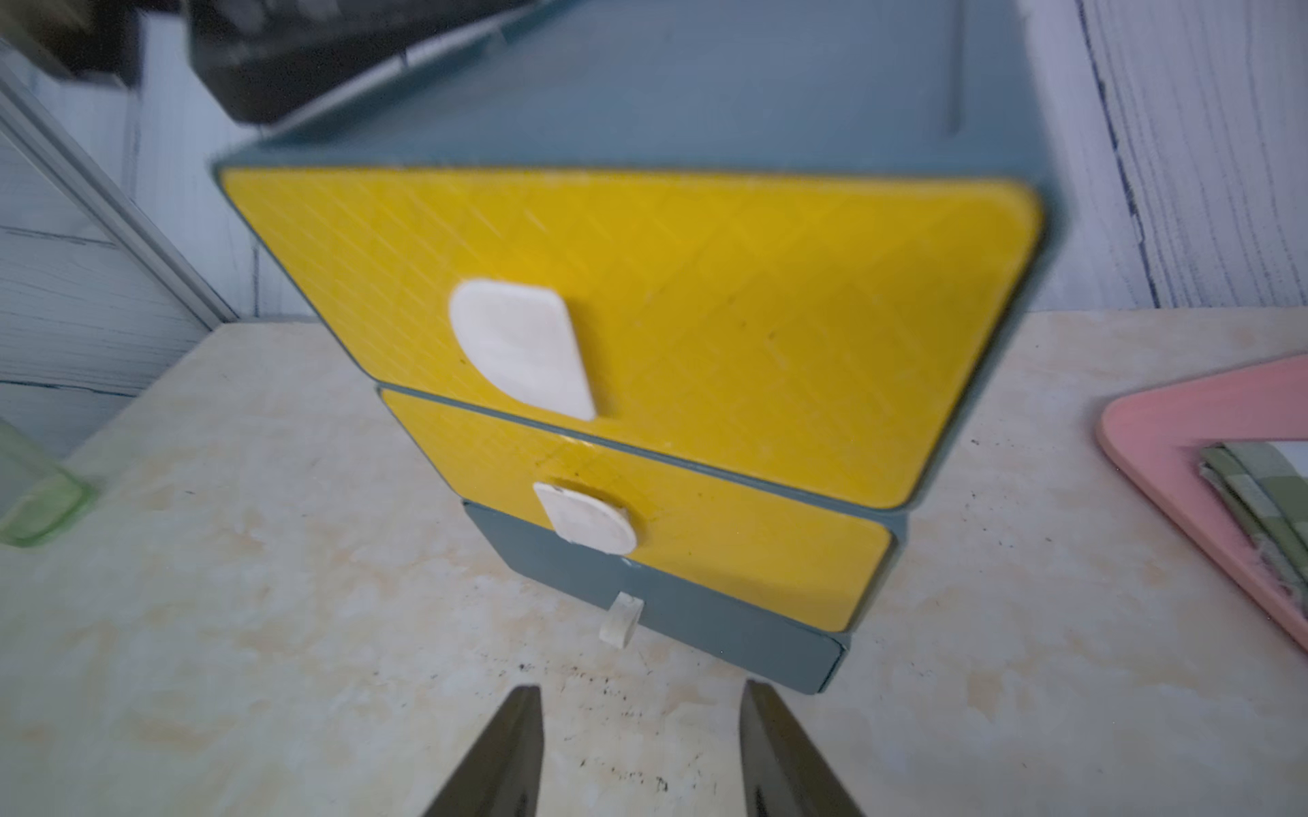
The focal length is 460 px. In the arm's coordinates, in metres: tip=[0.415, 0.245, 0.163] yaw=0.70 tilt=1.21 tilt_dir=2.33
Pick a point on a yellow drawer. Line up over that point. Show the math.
Yellow drawer: at (774, 551)
Where the gripper would land: (703, 784)
Offset right in the image ≈ 0.034 m
Offset up in the image ≈ 0.038 m
Image right, in the arm's axes = (cos(yaw), sin(yaw)) = (cos(0.70), sin(0.70)) = (0.765, 0.644)
Image up, in the arm's axes = (-sin(yaw), cos(yaw)) = (-0.644, 0.765)
Move = offset right · image right + offset up · image up = 0.034 · (0.765, 0.644) + 0.038 · (-0.644, 0.765) = (0.002, 0.051) m
Goal = tip + move = (0.415, 0.245) + (0.002, 0.051) = (0.417, 0.296) m
Distance to move = √(0.002² + 0.051²) = 0.051 m
Lined up before moving (within 0.02 m)? 0.051 ≥ 0.02, so no
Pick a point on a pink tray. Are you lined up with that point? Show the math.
Pink tray: at (1155, 429)
Where the gripper would land: (703, 784)
Offset right in the image ≈ 0.282 m
Offset up in the image ≈ 0.156 m
Image right, in the arm's axes = (cos(yaw), sin(yaw)) = (cos(0.70), sin(0.70)) = (0.765, 0.644)
Image up, in the arm's axes = (-sin(yaw), cos(yaw)) = (-0.644, 0.765)
Move = offset right · image right + offset up · image up = 0.282 · (0.765, 0.644) + 0.156 · (-0.644, 0.765) = (0.115, 0.301) m
Goal = tip + move = (0.415, 0.245) + (0.115, 0.301) = (0.530, 0.546) m
Distance to move = √(0.115² + 0.301²) = 0.322 m
Lined up (within 0.02 m)? 0.322 ≥ 0.02, so no
